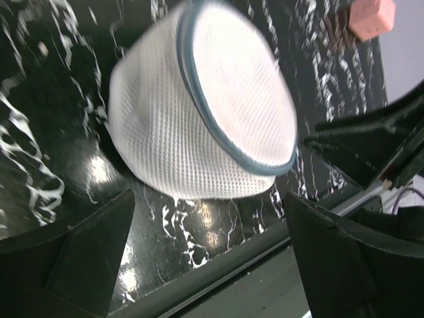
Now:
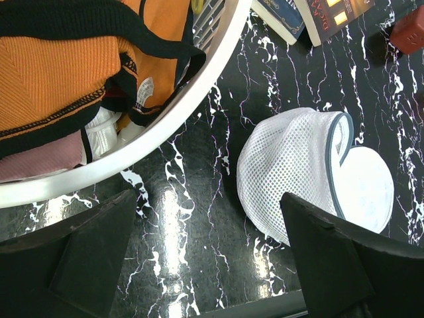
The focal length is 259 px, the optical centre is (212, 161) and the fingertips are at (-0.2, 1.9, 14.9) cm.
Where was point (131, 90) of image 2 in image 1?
out of view
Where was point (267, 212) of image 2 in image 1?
[168, 171]
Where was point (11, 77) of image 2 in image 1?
out of view
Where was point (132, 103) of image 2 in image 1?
out of view
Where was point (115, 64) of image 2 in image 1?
out of view
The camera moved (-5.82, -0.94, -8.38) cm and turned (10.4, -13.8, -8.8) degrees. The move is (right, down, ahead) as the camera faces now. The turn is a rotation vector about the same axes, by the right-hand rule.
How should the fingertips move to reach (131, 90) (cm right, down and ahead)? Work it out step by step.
Match in image 1: out of view, so can't triangulate
Estimated depth ≈ 16.2 cm
Right of the camera = (x - centre x) × depth / focal length = (131 - 212) × 16.2 / 259 = -5.1 cm
Down from the camera = (y - centre y) × depth / focal length = (90 - 161) × 16.2 / 259 = -4.4 cm
Offset = (right, down, depth) - fingertips = (-5.1, -4.4, 16.2) - (-0.2, 1.9, 14.9) = (-4.9, -6.3, 1.3) cm
Between the fingers? no
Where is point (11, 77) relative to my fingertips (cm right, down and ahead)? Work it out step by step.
Match in image 1: out of view, so can't triangulate
Estimated depth ≈ 14.0 cm
Right of the camera = (x - centre x) × depth / focal length = (11 - 212) × 14.0 / 259 = -10.9 cm
Down from the camera = (y - centre y) × depth / focal length = (77 - 161) × 14.0 / 259 = -4.5 cm
Offset = (right, down, depth) - fingertips = (-10.9, -4.5, 14.0) - (-0.2, 1.9, 14.9) = (-10.7, -6.4, -0.9) cm
Between the fingers? no
